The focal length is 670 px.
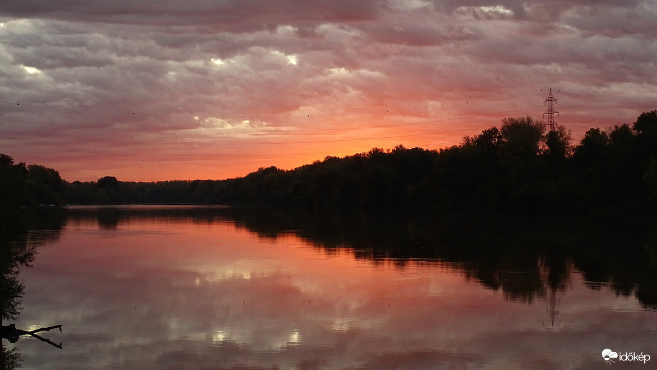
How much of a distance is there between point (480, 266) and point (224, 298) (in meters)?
12.3

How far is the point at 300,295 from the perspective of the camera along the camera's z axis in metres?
22.6

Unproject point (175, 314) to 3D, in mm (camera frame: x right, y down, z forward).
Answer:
(-4447, 3777, 19547)

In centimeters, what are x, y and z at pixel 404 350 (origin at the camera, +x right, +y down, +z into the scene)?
(172, 376, 1520)

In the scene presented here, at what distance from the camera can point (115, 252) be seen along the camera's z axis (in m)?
39.2

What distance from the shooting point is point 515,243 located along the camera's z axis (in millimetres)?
40188

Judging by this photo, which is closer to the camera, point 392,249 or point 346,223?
point 392,249

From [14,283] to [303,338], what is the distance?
7.32 meters

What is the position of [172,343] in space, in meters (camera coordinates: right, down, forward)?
(-3.73, 3.80, 16.08)

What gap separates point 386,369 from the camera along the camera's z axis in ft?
45.3

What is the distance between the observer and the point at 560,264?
29484mm

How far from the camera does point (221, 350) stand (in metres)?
15.3

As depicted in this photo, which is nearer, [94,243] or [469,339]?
[469,339]

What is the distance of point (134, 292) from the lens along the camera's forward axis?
78.7 feet

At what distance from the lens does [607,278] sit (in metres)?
25.2

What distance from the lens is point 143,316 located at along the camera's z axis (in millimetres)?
19453

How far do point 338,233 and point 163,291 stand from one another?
1154 inches

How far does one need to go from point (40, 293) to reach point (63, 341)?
8083 millimetres

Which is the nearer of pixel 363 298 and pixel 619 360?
pixel 619 360

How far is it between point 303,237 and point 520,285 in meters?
25.5

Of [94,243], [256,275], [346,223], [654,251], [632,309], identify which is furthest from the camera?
[346,223]

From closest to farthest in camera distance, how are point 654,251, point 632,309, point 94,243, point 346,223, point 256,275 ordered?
point 632,309 < point 256,275 < point 654,251 < point 94,243 < point 346,223

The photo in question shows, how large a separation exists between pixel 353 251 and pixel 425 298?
51.5ft
